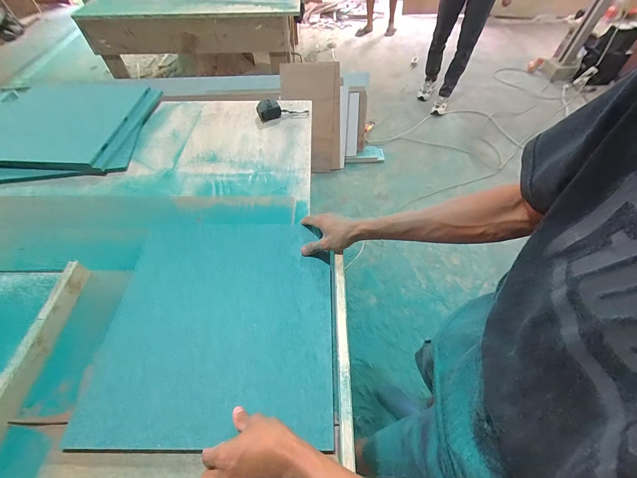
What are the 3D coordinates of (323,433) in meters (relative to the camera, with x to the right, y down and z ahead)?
(0.007, 0.285, 0.409)

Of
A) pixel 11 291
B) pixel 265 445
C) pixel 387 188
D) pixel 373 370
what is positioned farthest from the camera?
pixel 387 188

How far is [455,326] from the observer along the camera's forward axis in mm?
482

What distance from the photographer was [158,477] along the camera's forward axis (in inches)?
15.38

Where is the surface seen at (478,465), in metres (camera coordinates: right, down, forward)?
(0.212, 0.301, 0.371)

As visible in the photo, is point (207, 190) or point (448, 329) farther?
point (207, 190)

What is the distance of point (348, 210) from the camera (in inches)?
66.37

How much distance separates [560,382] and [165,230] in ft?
2.305

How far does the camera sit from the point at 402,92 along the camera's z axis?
91.03 inches

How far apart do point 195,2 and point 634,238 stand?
2.157m

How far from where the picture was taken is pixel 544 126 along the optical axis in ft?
6.525

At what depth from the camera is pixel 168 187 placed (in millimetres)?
729

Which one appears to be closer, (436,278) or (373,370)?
(373,370)

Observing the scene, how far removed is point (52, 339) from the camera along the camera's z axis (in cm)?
48.6

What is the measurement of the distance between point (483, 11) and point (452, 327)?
6.805 ft

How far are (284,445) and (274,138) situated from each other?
2.463 feet

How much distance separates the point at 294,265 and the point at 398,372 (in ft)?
2.969

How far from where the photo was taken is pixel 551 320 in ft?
0.928

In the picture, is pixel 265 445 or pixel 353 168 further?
pixel 353 168

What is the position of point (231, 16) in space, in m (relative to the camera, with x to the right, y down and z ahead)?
(-0.470, -1.203, 1.509)

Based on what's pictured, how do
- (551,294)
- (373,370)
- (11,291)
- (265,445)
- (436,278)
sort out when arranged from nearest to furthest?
(551,294)
(265,445)
(11,291)
(373,370)
(436,278)

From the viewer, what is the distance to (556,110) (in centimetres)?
203.9

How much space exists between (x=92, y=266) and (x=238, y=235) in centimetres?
31.2
